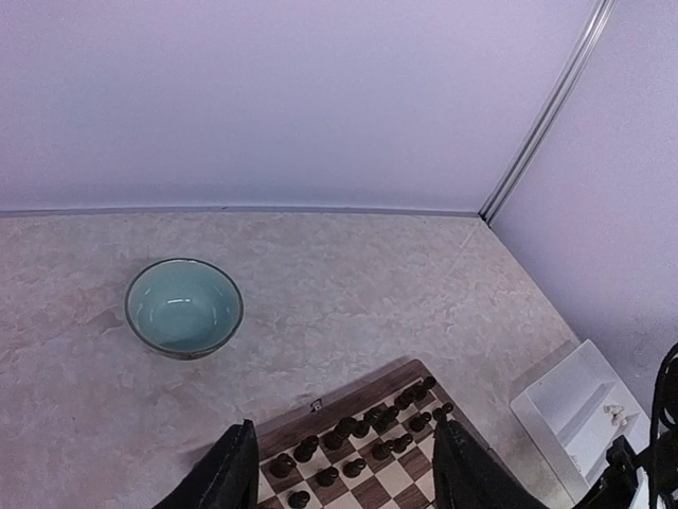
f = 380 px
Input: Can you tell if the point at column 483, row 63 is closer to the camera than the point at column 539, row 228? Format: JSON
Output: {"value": true}
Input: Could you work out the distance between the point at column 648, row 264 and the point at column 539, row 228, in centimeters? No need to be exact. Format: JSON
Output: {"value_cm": 28}
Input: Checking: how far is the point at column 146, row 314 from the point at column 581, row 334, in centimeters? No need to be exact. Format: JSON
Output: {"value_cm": 82}
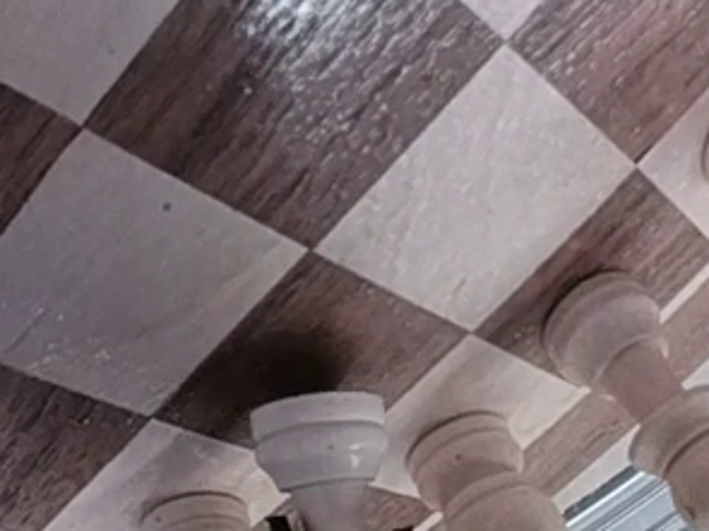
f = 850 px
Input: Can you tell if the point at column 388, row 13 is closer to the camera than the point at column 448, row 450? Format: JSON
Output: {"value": true}
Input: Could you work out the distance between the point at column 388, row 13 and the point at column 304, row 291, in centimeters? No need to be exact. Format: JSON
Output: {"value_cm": 3}
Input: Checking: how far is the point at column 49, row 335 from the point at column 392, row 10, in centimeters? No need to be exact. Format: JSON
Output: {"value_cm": 5}
